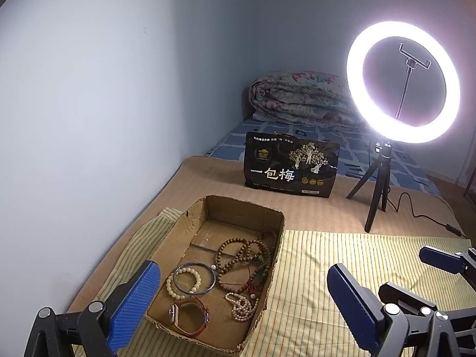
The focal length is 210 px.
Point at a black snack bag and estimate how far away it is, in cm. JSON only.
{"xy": [290, 170], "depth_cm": 50.6}
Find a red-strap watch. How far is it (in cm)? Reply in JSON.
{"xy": [190, 318], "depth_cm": 26.7}
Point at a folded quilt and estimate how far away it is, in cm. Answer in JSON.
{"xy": [302, 97], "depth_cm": 100.3}
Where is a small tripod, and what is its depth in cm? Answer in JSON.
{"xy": [381, 181], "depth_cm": 38.9}
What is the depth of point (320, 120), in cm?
105.2
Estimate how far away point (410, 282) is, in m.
0.289
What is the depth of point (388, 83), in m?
0.281
